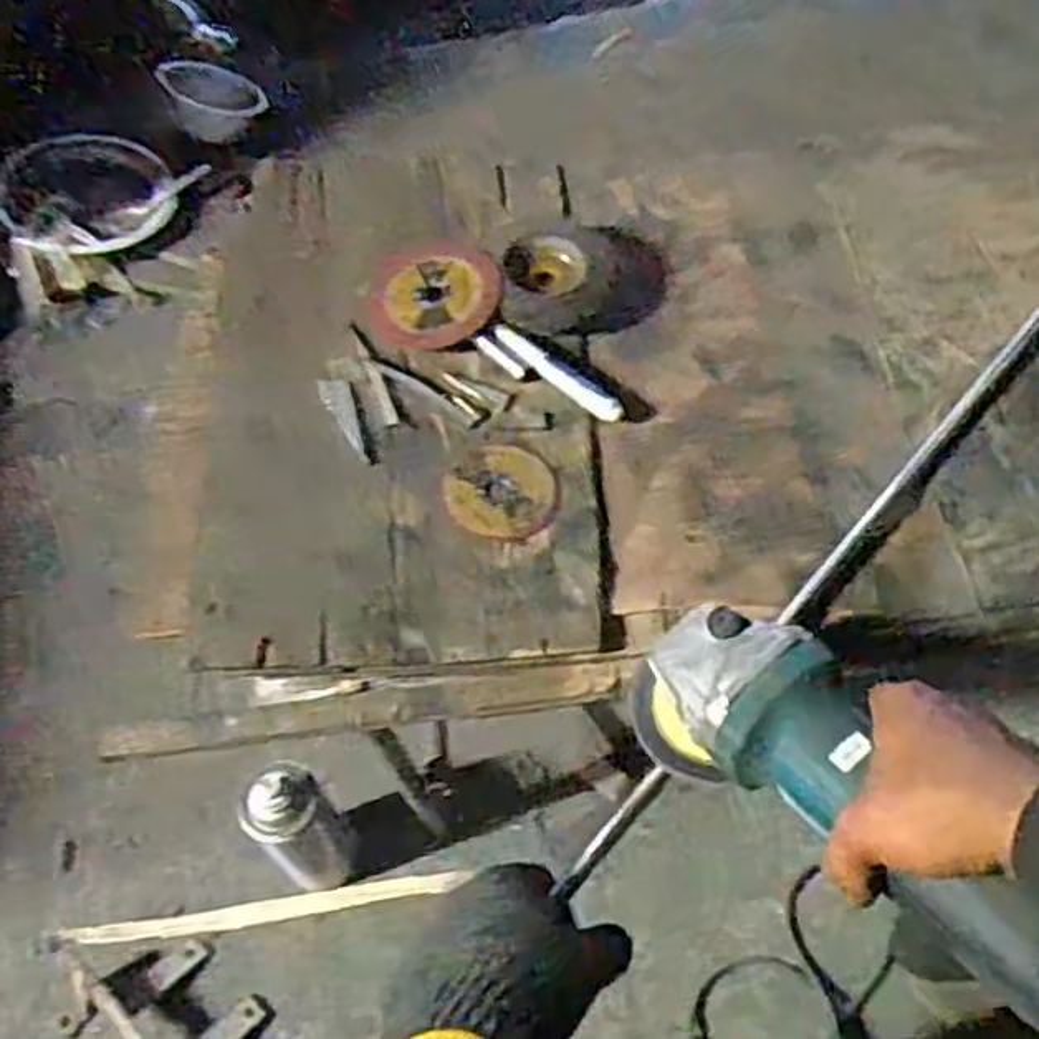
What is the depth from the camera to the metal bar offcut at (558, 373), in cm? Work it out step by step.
Edges: (493, 326), (623, 420)
Real size across the line of sight ≈ 10.7 cm
Apparent size = √((623 - 493)² + (420 - 326)²) = 160 px
Focal length ≈ 1060 px
Distance from the camera = focal length · real size / apparent size = 1060 · 10.7 / 160 = 70.9 cm
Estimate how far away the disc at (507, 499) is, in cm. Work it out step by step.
Edges: (441, 493), (560, 493)
Real size across the line of sight ≈ 7.5 cm
Apparent size = 560 - 441 = 119 px
Distance from the camera = focal length · real size / apparent size = 1060 · 7.5 / 119 = 66.8 cm
